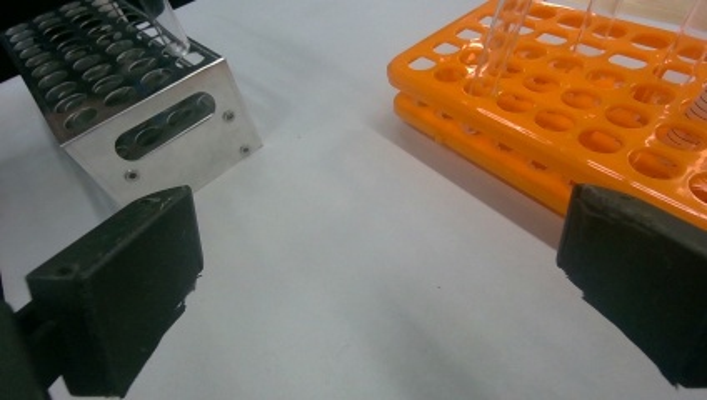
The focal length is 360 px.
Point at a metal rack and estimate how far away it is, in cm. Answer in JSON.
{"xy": [140, 107], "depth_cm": 20.3}
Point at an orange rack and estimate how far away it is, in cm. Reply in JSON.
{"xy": [601, 125], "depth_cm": 16.9}
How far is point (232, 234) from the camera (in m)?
0.226
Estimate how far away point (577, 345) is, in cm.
15.6
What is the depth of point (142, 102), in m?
0.203
